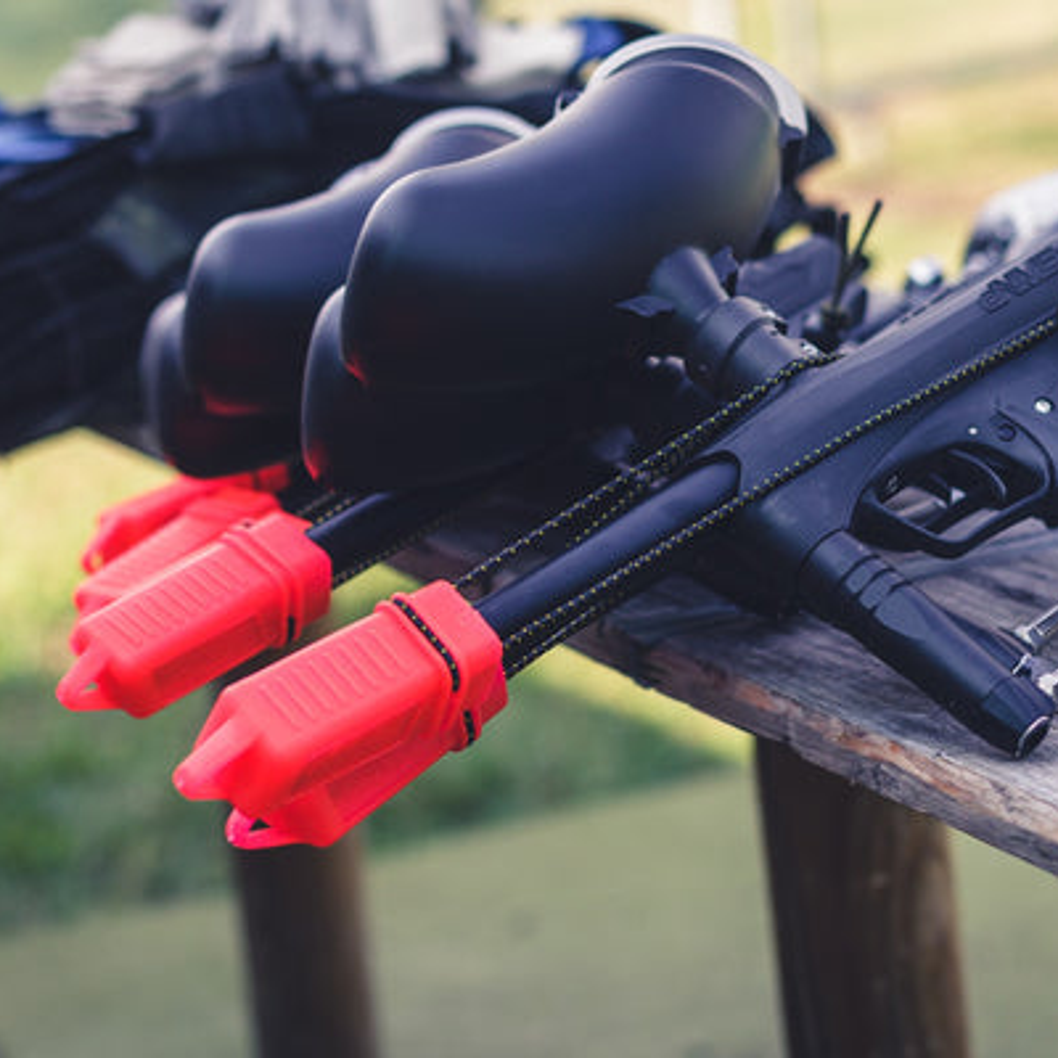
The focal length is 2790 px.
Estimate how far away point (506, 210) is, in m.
1.108
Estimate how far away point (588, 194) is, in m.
1.118
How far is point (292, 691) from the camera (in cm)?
101.6
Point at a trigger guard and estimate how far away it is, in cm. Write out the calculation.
Position in the image: (942, 466)
Endpoints: (853, 530), (1043, 456)
Size in the image = sqrt((1043 - 853)^2 + (530 - 456)^2) = 204 px
True size: about 8.3 cm
Depth = focal length * true size / size in the image = 2790 * 8.3 / 204 = 113.5 cm
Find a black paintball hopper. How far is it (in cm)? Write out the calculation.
Position in the image: (540, 265)
Endpoints: (308, 461), (768, 70)
Size in the image = sqrt((768 - 308)^2 + (461 - 70)^2) = 604 px
True size: about 24.5 cm
Depth = focal length * true size / size in the image = 2790 * 24.5 / 604 = 113.2 cm
